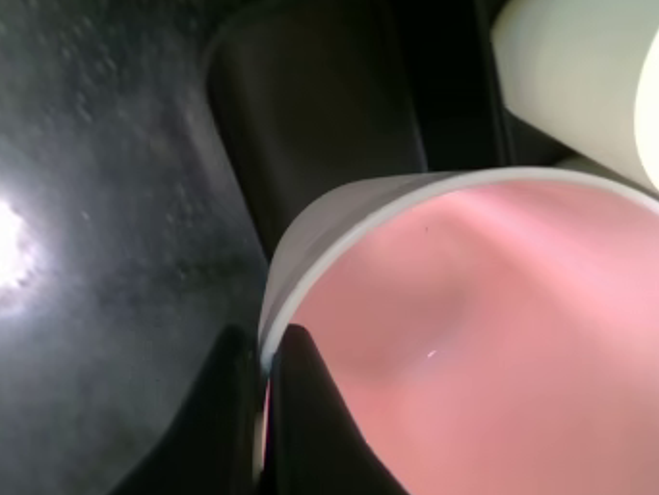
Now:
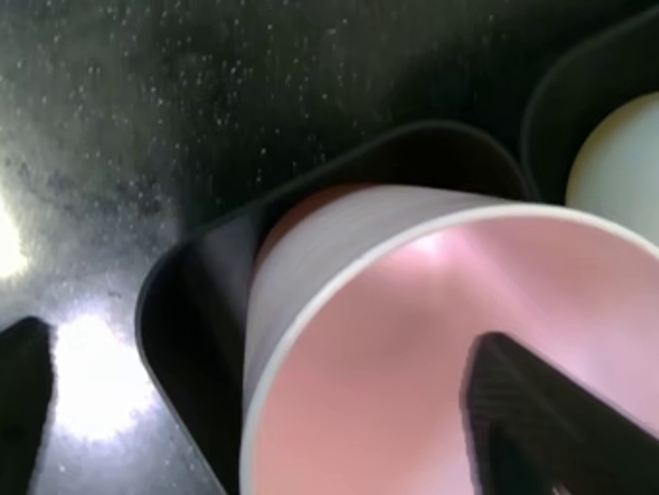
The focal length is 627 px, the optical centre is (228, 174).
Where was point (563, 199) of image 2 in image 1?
[488, 43]
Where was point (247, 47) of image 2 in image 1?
out of view
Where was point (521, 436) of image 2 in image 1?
on the gripper
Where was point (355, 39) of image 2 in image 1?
out of view
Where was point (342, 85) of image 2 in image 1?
out of view
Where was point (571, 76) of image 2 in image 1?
out of view
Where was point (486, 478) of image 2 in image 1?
on the gripper
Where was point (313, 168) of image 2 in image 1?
out of view
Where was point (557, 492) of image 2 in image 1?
on the gripper
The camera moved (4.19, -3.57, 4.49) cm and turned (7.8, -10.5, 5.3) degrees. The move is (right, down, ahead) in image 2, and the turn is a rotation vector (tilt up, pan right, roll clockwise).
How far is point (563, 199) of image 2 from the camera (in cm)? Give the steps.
Match in image 1: (488, 43)
Lens distortion: small
With the camera's turn undone = (488, 43) rotated by (-7.8, 10.5, -5.3) degrees = (617, 91)
Shift in y = 91 - 199 = -108 px
Pixels from centre = 91 - 174 = -83 px
Depth = (focal length · move down - pixels from centre · move ahead) / shift = (627 · (-3.57) - (-83) · 4.49) / (-108) = (-2238.39 - (-372.67)) / (-108) = -1865.72 / (-108) = 17.3 cm
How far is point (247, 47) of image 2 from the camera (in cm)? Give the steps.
Match in image 1: out of view, so can't triangulate
Depth by eye ≈ 16.3 cm
